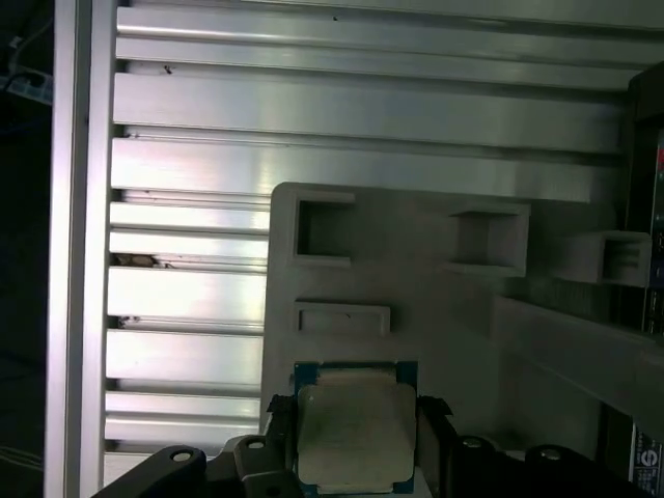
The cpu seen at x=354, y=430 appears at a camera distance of 143 mm.
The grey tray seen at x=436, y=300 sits 254 mm from the camera.
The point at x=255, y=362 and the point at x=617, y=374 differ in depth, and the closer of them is the point at x=617, y=374.
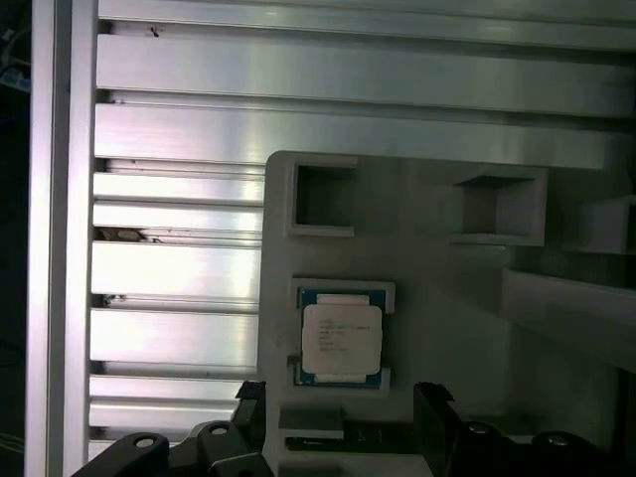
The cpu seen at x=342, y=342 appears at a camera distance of 213 mm.
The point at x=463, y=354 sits 231 mm from the camera.
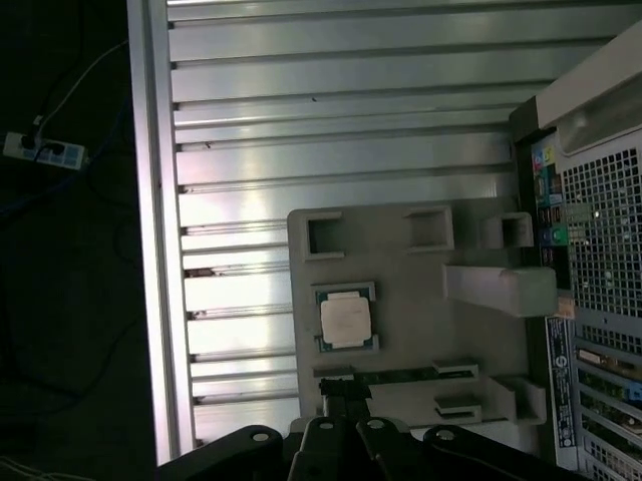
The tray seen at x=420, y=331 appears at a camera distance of 368 mm.
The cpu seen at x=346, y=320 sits 352 mm from the camera.
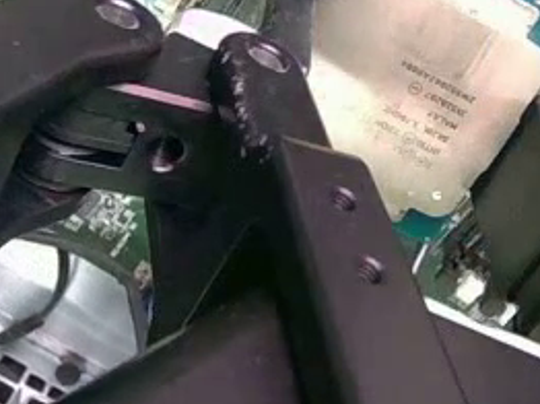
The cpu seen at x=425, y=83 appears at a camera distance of 139 mm.
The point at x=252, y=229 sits 90 mm from the camera.
